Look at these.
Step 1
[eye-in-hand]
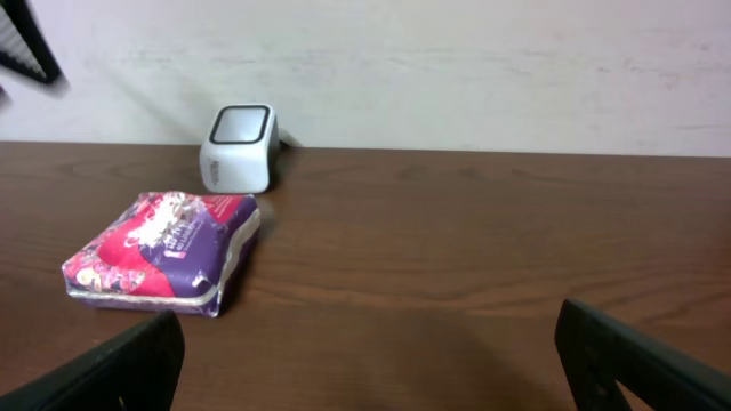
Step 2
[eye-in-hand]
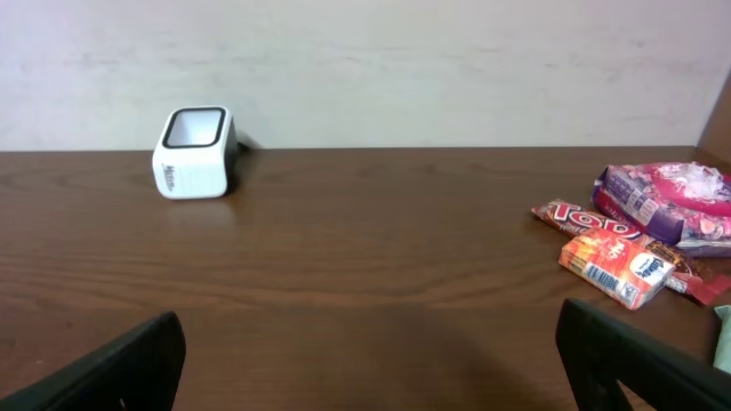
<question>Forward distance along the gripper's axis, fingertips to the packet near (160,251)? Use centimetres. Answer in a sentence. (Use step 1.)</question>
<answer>It's 18.4cm.</answer>
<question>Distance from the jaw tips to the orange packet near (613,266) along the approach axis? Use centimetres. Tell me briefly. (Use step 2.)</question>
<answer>Close to 20.3cm.</answer>
